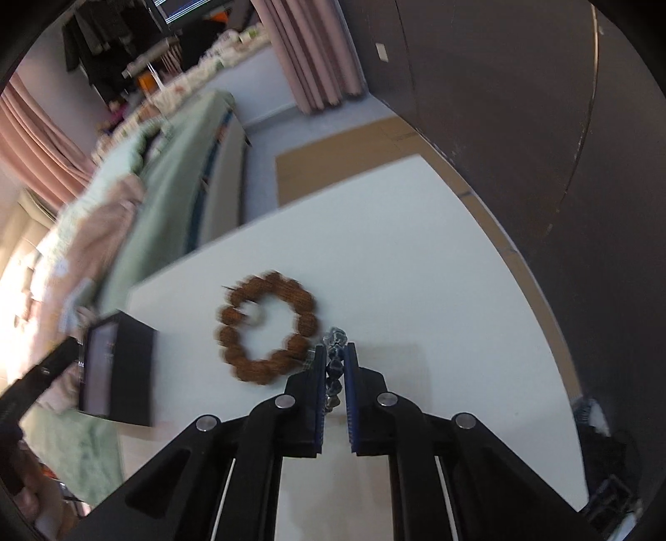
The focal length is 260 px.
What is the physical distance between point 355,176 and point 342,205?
30.80 inches

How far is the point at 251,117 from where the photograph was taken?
1.417m

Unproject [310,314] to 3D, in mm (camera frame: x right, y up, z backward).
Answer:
(-16, -32, -184)

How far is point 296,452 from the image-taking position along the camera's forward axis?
0.063m

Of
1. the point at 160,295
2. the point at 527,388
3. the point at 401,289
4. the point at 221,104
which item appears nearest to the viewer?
the point at 527,388

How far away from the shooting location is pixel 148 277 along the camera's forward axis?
37.4cm

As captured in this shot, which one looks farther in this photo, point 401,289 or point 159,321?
point 159,321

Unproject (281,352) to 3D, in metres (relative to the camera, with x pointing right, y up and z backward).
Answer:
(-0.037, -0.058, -0.173)

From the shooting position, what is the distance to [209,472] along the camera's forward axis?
4.6 centimetres

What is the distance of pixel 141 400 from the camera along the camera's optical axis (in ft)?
0.605

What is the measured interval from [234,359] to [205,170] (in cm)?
78.6

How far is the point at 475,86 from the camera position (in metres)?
0.474

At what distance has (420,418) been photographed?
6.6 cm

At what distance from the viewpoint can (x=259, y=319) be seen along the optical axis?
209 mm

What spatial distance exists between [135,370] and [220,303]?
0.412ft

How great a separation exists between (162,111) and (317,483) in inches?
74.89

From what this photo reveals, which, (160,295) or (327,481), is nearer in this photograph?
(327,481)

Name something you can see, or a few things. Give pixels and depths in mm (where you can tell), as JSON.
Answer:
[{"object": "brown bracelet", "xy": [266, 329]}, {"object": "box", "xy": [120, 371], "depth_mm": 174}, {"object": "grey metal bead bracelet", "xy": [334, 337]}]
